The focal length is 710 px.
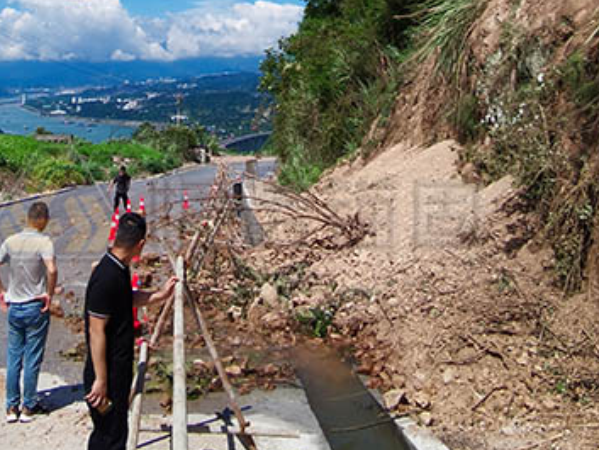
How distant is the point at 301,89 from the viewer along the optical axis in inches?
923

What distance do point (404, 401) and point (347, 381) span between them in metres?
0.95

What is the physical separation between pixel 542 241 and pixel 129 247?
4.70m

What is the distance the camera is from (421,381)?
6.48m

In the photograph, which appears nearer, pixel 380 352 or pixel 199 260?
pixel 380 352

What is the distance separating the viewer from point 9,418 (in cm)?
576

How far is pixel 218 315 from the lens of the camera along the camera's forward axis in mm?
9084

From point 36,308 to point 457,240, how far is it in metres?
4.70

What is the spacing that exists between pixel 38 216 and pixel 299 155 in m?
14.9

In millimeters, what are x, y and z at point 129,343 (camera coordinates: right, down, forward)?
(-1016, 711, 4193)

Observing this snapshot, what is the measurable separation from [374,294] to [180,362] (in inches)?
170

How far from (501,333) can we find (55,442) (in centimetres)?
393

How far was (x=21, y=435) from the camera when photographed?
5495 mm

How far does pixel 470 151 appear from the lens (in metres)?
9.85

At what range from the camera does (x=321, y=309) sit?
8.30 meters

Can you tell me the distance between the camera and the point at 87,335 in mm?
4078

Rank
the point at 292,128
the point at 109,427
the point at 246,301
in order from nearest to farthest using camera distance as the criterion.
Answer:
the point at 109,427, the point at 246,301, the point at 292,128

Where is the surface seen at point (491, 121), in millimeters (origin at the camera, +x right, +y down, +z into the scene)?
(2563, -1400, 9721)

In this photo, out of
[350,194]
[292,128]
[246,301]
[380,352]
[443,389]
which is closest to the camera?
[443,389]

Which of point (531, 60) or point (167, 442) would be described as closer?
point (167, 442)

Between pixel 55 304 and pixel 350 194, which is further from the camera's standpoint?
pixel 350 194

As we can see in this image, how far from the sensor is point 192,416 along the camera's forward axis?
19.7 feet

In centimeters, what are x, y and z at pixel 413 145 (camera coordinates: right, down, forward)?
(196, -139, 1244)
